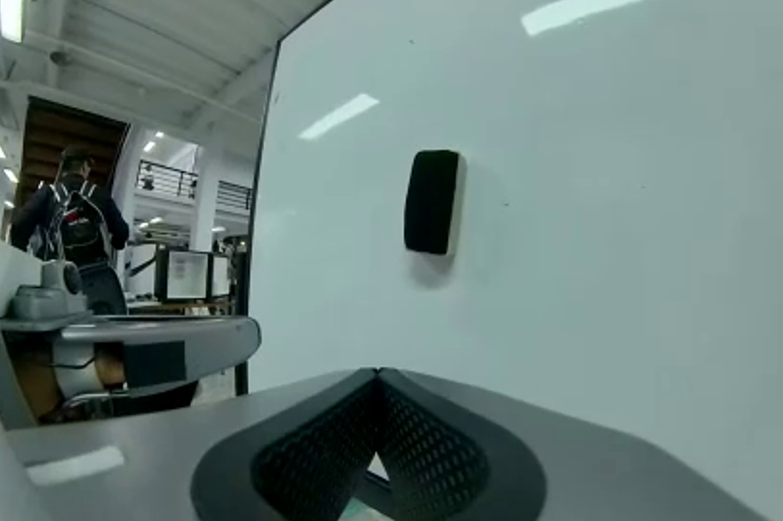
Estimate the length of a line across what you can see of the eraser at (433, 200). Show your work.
Actual span ~ 10.9 cm
Endpoints: (427, 255), (440, 150)
Span in pixels = sqrt((440 - 427)**2 + (255 - 150)**2) = 106 px
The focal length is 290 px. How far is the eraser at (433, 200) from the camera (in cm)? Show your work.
Depth = focal length * actual span / span in pixels = 290 * 10.9 / 106 = 29.8 cm
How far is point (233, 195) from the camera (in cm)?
354.0
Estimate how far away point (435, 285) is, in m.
0.310
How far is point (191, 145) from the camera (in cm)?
297.3
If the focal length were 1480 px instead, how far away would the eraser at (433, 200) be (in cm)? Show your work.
Depth = focal length * actual span / span in pixels = 1480 * 10.9 / 106 = 152.2 cm
